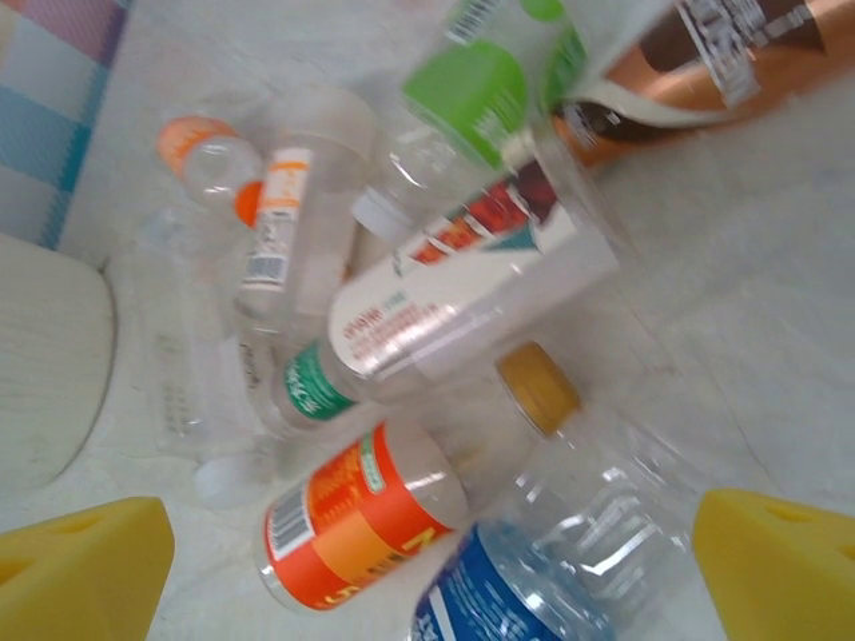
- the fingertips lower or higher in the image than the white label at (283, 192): lower
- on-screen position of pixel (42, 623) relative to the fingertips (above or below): below
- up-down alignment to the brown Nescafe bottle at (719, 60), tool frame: up by 74 mm
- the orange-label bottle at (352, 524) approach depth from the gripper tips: 89 mm
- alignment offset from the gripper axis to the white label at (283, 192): left by 79 mm, up by 8 mm
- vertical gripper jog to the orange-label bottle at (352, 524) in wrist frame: down by 98 mm
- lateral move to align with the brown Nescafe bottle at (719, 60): right by 105 mm
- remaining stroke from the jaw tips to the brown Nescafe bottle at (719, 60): 142 mm
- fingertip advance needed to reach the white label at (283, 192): 226 mm
